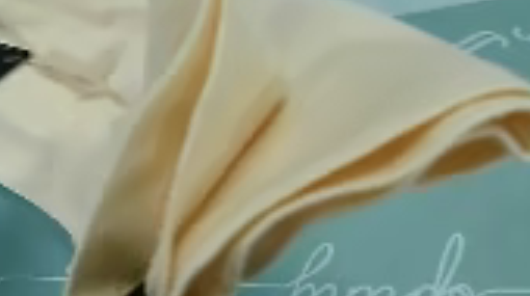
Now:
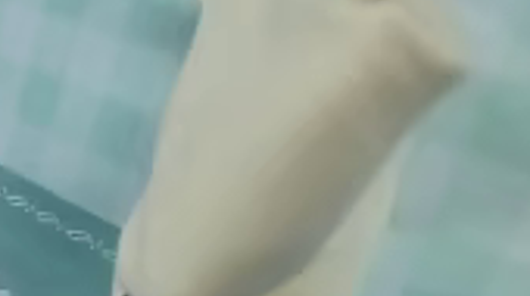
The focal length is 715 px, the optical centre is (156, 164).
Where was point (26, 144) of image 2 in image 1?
out of view
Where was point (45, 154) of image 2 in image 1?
out of view
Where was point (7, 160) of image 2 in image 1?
out of view
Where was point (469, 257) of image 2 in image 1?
out of view
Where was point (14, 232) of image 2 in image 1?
out of view
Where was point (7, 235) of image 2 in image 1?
out of view
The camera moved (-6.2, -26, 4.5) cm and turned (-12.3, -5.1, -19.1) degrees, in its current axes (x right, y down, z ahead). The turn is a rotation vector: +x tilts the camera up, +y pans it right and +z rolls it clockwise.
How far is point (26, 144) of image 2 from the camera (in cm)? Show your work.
In image 1: out of view, so can't triangulate
Depth by eye ≈ 54.7 cm
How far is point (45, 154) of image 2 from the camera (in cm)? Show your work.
In image 1: out of view, so can't triangulate
Depth by eye ≈ 53.5 cm
